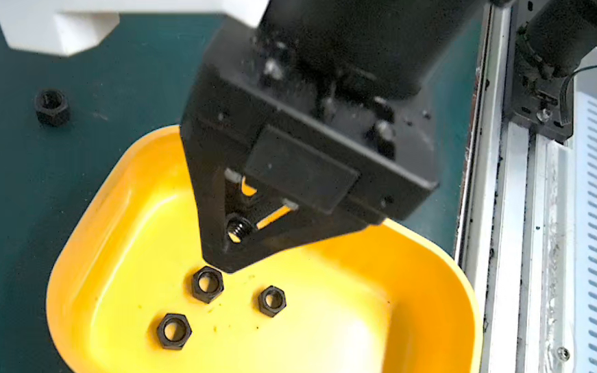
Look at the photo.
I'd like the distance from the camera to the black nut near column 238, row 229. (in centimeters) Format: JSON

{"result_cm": 18.9}

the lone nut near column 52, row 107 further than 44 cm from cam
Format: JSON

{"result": false}

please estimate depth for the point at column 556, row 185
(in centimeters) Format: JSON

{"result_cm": 45.8}

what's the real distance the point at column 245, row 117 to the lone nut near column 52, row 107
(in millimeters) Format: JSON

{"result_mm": 273}

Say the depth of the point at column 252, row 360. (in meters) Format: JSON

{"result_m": 0.297}

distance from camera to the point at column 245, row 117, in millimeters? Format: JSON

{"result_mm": 126}

